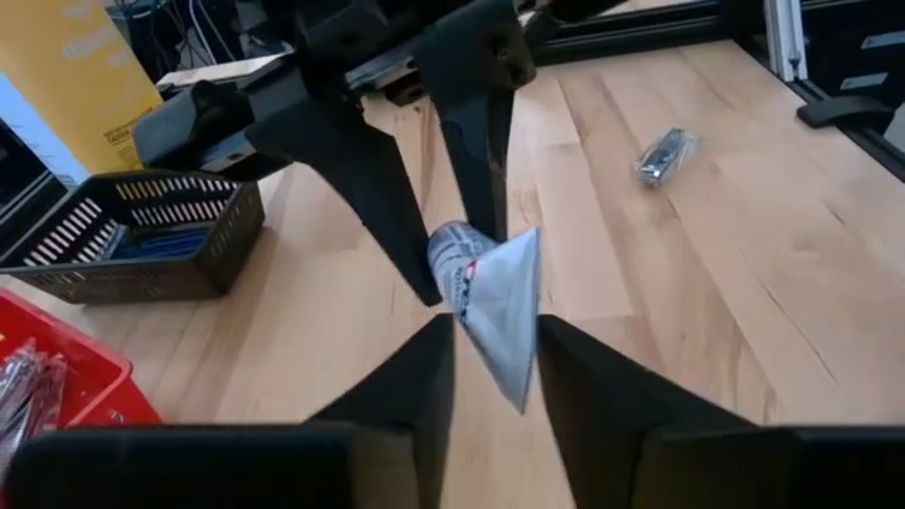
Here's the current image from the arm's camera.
### Where does the red basket at pixel (105, 402) sit laterally compared with the fingertips in inches?
Something like 6.9 in left.

### What is the forward (approach-axis) distance from the jaw tips to the red basket at pixel (105, 402) in inches?
Approximately 3.1 in.

### does the tool need to go right to center on the black basket at pixel (136, 198)
nope

